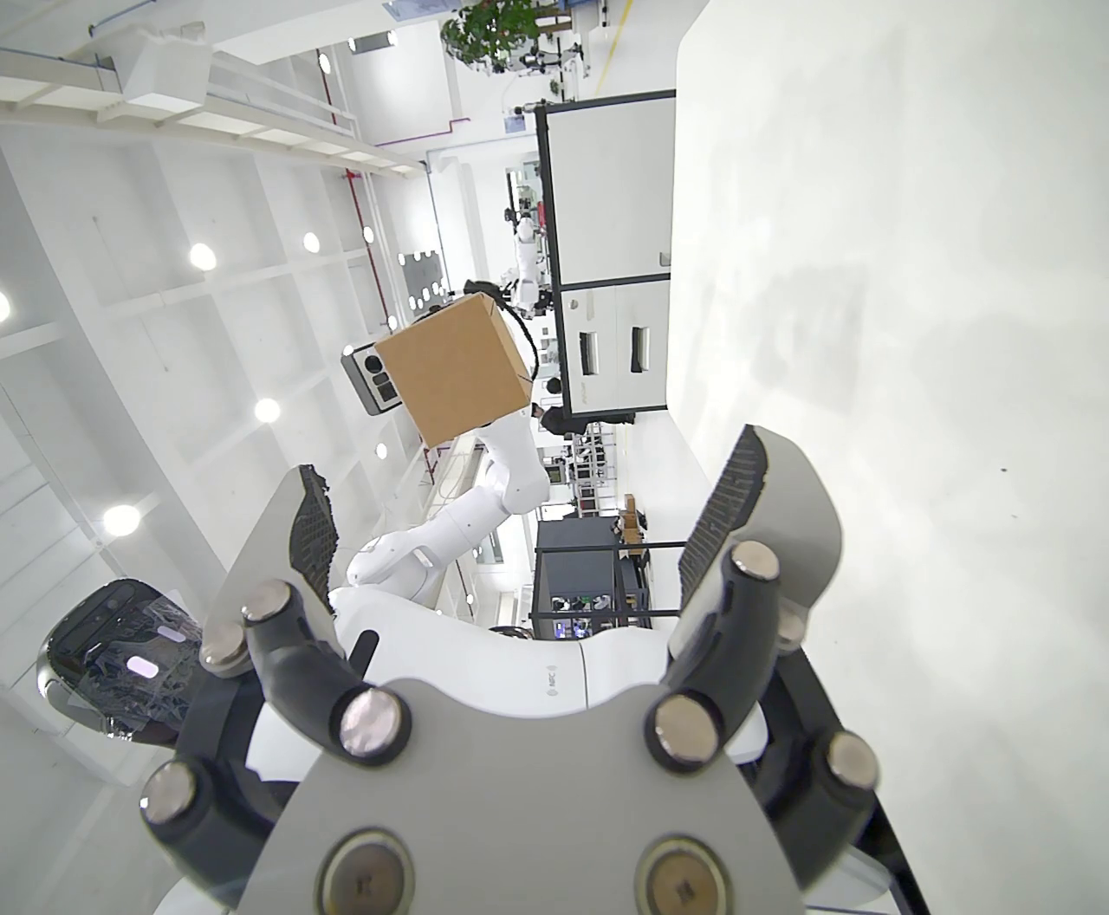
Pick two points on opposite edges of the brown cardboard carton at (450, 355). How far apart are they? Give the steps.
Real size ≈ 8.0 cm
Edges: (430, 315), (485, 425)
Apparent size = √((485 - 430)² + (425 - 315)²) = 123 px
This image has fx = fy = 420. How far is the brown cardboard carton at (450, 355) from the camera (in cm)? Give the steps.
Depth = focal length × real size / apparent size = 420 × 8.0 / 123 = 27.3 cm
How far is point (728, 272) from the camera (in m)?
0.489
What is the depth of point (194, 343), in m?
3.628
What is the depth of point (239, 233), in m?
4.231
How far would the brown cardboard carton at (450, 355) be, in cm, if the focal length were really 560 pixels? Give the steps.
Depth = focal length × real size / apparent size = 560 × 8.0 / 123 = 36.4 cm
